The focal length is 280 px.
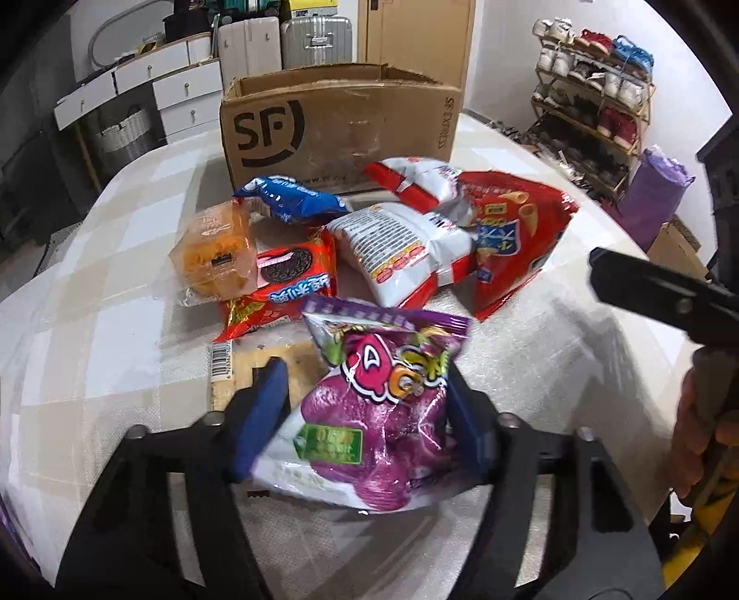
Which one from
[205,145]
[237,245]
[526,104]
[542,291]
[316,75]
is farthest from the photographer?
[526,104]

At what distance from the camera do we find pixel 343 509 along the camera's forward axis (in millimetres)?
96

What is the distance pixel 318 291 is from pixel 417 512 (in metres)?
0.116

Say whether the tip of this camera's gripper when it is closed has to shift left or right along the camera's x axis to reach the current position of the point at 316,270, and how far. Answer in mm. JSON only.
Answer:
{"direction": "left", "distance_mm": 25}

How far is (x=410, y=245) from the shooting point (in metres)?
0.141

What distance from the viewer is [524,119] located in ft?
6.148

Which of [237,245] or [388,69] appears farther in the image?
[388,69]

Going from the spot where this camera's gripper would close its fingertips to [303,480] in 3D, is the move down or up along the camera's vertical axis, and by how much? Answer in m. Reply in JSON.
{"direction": "down", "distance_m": 0.024}

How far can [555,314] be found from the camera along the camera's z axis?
0.165 meters

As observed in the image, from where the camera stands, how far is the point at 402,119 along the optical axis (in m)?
0.187

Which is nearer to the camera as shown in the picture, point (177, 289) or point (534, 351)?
point (534, 351)

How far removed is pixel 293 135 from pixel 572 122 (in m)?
1.919

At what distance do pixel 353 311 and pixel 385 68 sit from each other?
14.08 inches

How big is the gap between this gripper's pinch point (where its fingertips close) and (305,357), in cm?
3.1

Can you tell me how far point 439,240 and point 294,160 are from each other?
0.125 meters

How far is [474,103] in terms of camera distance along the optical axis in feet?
7.668

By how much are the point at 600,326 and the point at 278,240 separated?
0.848ft

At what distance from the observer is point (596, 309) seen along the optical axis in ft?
0.562

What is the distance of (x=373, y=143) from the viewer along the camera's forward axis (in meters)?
0.197

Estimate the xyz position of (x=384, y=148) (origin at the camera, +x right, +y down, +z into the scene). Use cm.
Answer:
(1.5, -11.3, 20.2)

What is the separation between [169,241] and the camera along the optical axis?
0.706ft

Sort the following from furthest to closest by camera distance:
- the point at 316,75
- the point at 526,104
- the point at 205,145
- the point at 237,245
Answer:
1. the point at 526,104
2. the point at 205,145
3. the point at 316,75
4. the point at 237,245

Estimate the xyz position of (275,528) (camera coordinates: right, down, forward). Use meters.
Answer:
(-0.039, 0.102, 0.087)

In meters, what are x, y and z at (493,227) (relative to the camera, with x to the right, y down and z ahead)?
(0.074, -0.037, 0.148)

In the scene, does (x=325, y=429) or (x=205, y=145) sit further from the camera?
(x=205, y=145)

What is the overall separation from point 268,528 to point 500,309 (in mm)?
176

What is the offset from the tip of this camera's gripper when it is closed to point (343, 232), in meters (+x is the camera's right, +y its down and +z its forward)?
(-0.011, -0.069, 0.026)
